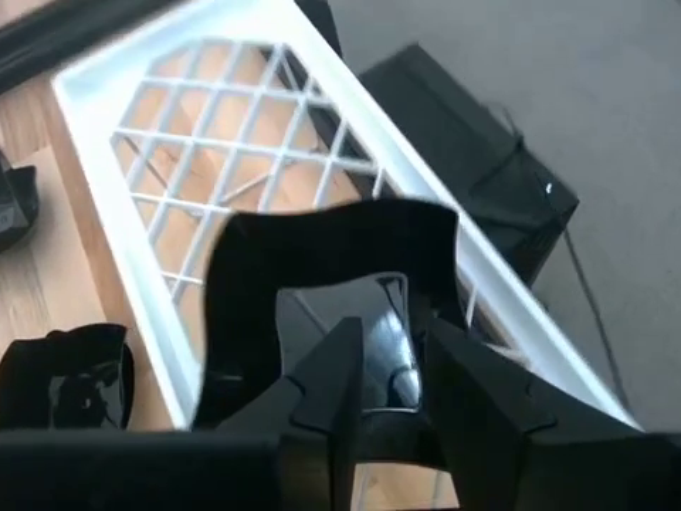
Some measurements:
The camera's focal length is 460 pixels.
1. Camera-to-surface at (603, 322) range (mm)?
1104 mm.
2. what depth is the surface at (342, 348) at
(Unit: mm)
87 mm.
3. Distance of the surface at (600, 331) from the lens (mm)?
1097 mm.
